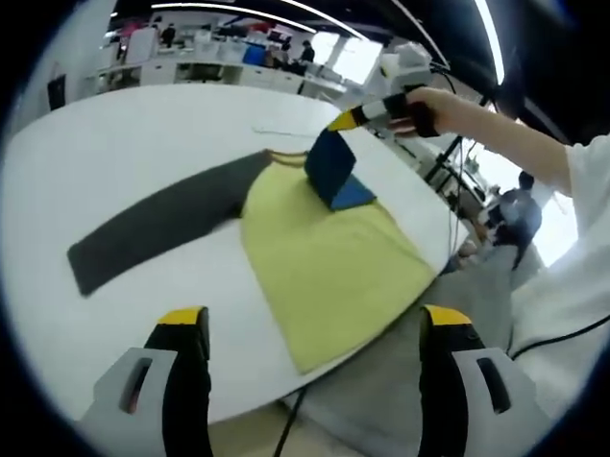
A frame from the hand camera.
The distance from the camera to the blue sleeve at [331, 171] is fourteen inches.
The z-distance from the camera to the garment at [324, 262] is twelve inches.
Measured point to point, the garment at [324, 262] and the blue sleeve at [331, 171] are six inches apart.
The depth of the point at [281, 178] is sixteen inches.
